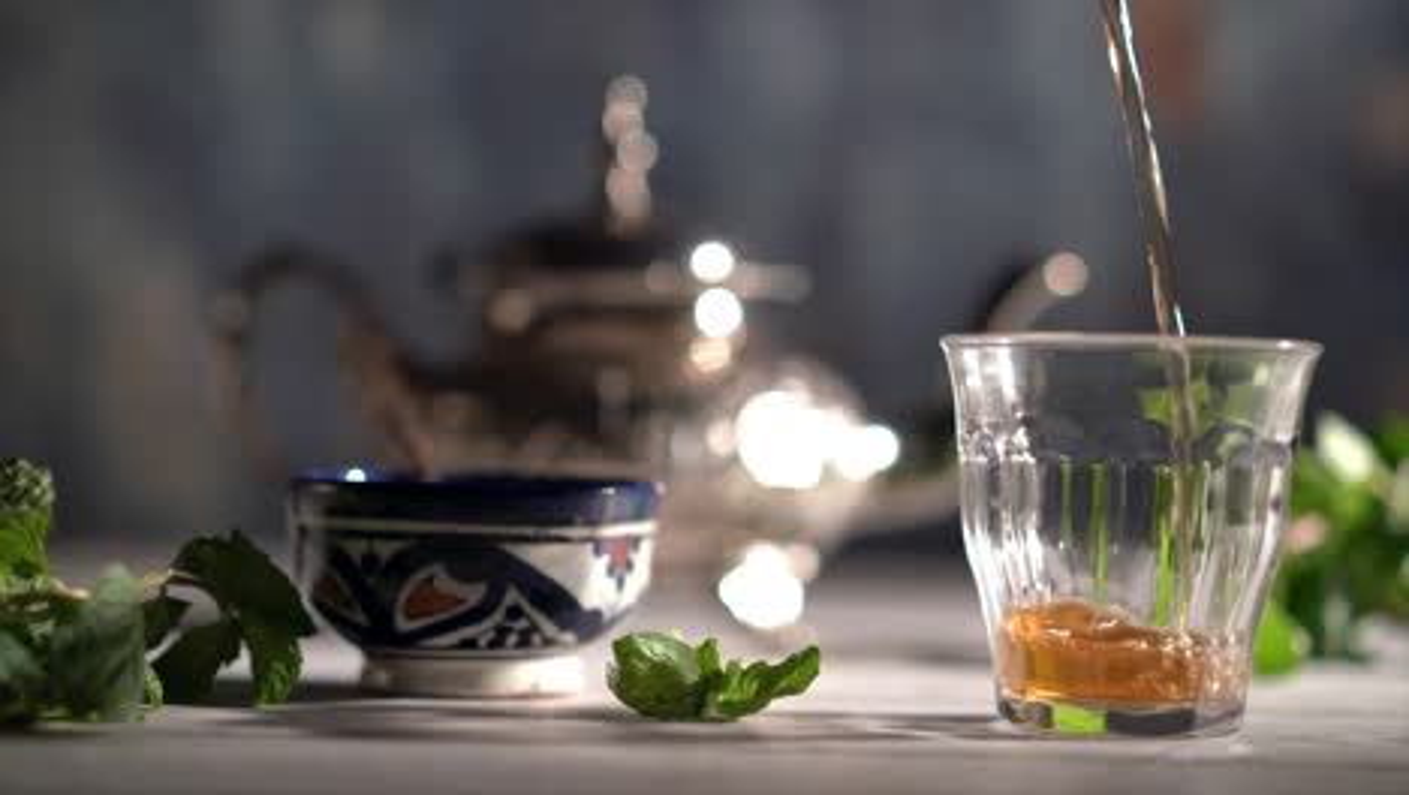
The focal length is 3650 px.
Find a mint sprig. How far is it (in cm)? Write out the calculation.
Location: (699, 679)
Opposite edges: (609, 673), (811, 682)
Size in pixels = √((811 - 609)² + (682 - 673)²) = 202 px
Physical size ≈ 4.5 cm
Depth = focal length · physical size / size in pixels = 3650 · 4.5 / 202 = 81.3 cm
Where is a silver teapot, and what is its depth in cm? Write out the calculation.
Location: (636, 383)
Opposite edges: (221, 293), (949, 462)
Size in pixels = √((949 - 221)² + (462 - 293)²) = 747 px
Physical size ≈ 22.8 cm
Depth = focal length · physical size / size in pixels = 3650 · 22.8 / 747 = 111.4 cm
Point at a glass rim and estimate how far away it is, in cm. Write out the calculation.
Location: (1133, 341)
Opposite edges: (940, 338), (1323, 347)
Size in pixels = √((1323 - 940)² + (347 - 338)²) = 383 px
Physical size ≈ 8.4 cm
Depth = focal length · physical size / size in pixels = 3650 · 8.4 / 383 = 80.1 cm
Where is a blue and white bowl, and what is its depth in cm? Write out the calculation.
Location: (471, 573)
Opposite edges: (296, 567), (648, 579)
Size in pixels = √((648 - 296)² + (579 - 567)²) = 352 px
Physical size ≈ 8.1 cm
Depth = focal length · physical size / size in pixels = 3650 · 8.1 / 352 = 84.0 cm
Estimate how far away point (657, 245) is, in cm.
114.7
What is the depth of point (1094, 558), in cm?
81.2
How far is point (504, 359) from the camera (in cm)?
111.9
